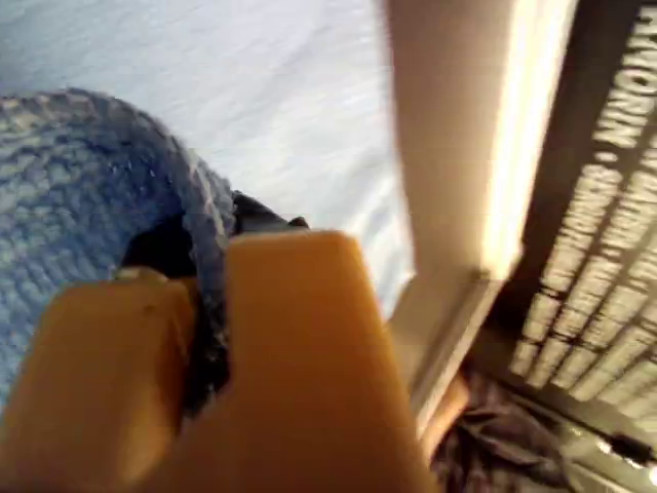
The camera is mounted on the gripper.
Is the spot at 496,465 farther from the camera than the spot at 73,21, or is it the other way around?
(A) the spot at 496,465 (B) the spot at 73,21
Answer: (A)
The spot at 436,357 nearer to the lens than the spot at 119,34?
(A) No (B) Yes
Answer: (A)
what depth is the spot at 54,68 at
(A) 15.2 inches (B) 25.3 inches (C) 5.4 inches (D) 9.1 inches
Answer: (C)
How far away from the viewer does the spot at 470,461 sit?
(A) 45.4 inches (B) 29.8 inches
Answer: (A)
